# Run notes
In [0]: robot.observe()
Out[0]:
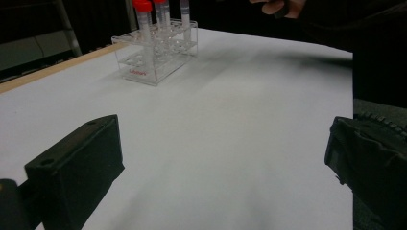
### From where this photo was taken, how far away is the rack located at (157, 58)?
about 0.354 m

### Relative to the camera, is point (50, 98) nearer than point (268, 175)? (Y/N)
N

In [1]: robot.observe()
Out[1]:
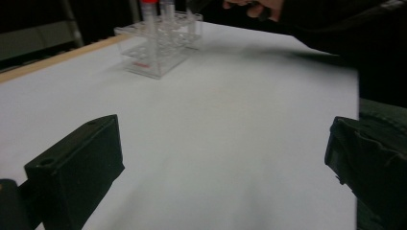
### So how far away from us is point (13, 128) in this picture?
about 0.252 m

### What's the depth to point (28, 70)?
about 0.422 m

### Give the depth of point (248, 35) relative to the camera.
about 0.553 m

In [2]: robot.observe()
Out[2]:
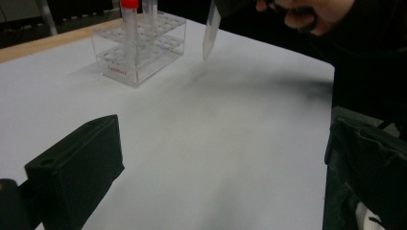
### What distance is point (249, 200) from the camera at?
about 0.210 m

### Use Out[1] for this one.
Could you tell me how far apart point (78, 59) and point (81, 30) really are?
about 2.047 m

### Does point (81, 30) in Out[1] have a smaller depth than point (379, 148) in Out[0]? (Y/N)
N

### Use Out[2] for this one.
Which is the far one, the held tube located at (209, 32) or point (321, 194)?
the held tube located at (209, 32)

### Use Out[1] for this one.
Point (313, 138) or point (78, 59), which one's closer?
point (313, 138)

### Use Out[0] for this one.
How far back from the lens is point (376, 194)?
about 0.064 m

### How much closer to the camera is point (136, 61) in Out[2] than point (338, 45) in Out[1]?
0.056 m

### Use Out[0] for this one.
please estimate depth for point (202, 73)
about 0.398 m

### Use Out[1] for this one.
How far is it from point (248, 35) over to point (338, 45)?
about 0.240 m

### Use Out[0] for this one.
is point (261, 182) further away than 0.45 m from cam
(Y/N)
N

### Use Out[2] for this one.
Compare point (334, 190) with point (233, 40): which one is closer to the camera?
point (334, 190)

